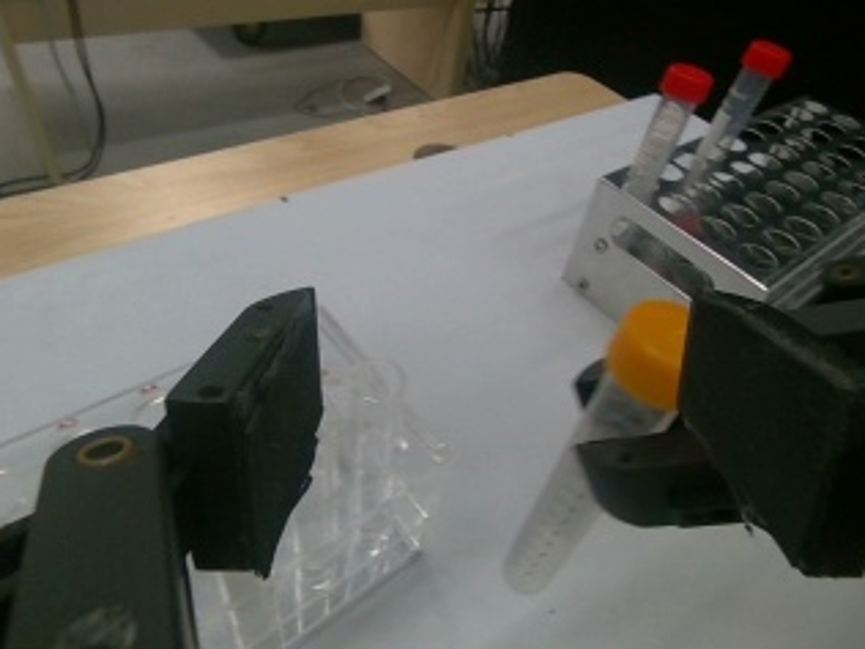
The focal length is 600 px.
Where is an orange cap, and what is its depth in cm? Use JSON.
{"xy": [644, 354], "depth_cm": 11.2}
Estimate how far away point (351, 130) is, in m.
0.497
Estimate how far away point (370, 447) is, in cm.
18.8
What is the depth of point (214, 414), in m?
0.068
